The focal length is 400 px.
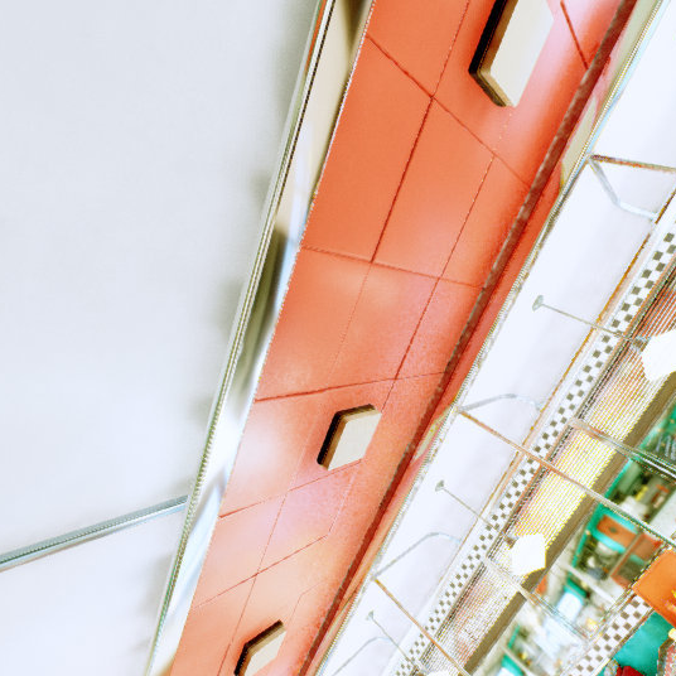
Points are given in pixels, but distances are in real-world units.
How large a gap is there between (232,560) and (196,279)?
1.73 metres

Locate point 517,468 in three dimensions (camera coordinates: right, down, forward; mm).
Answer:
(1980, 1454, 4425)

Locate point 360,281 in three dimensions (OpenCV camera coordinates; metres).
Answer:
(0.10, -0.25, 1.85)

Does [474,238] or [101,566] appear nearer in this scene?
[101,566]

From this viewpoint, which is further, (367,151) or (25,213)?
(367,151)

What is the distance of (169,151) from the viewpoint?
3.10 feet

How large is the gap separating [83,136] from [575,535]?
16.9 ft

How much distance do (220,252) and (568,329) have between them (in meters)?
3.97

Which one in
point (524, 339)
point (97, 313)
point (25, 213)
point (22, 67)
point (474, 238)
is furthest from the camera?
point (524, 339)

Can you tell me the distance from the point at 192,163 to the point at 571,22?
2.20 meters

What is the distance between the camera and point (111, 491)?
1.23 m

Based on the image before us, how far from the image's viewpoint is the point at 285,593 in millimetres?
2858

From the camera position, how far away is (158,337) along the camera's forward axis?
1120 millimetres

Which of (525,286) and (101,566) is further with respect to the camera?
(525,286)

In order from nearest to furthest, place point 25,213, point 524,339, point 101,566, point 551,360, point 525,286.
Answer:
point 25,213
point 101,566
point 525,286
point 524,339
point 551,360

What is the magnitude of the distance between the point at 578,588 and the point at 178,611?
4367 mm

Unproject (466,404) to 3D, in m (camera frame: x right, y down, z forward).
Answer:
(1.09, 0.57, 3.44)

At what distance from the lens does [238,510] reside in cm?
197

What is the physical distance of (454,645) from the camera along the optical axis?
4.98 meters

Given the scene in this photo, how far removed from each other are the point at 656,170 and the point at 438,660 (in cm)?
589

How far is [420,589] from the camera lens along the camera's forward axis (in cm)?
517

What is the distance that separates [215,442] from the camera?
4.35 feet

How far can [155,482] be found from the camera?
1345mm
